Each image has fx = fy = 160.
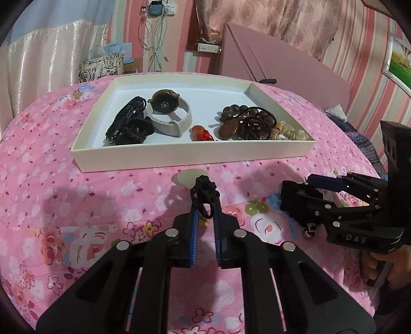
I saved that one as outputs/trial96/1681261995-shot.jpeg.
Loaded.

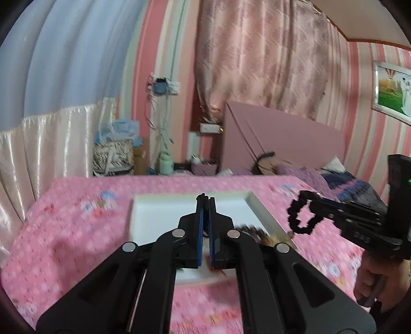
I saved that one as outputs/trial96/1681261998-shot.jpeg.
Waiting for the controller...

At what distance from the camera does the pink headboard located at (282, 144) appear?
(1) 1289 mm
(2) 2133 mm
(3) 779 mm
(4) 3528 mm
(1)
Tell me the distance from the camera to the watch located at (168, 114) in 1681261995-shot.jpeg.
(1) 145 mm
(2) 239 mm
(2)
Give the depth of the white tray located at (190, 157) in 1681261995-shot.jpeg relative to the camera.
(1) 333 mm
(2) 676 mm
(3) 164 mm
(3)
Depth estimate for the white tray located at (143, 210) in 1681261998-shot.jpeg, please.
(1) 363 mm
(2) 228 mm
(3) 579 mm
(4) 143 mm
(1)
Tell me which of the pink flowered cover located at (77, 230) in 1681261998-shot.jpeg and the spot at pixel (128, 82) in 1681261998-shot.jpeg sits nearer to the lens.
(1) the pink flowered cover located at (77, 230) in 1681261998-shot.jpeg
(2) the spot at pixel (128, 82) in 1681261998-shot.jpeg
(1)
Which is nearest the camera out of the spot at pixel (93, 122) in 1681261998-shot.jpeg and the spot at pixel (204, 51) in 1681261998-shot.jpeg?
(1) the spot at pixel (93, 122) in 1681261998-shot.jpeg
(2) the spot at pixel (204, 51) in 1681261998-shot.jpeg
(1)
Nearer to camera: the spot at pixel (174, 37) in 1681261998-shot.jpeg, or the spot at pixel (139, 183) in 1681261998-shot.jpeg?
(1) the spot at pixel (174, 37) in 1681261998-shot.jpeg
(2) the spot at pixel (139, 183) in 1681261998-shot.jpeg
(2)
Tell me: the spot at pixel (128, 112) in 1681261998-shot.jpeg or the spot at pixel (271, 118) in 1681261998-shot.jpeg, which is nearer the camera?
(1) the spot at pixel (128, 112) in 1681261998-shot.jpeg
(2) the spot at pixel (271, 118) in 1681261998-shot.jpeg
(1)
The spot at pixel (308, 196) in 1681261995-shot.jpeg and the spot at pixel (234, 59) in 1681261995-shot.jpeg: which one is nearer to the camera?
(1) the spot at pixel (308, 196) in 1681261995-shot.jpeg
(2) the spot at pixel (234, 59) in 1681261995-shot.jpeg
(1)
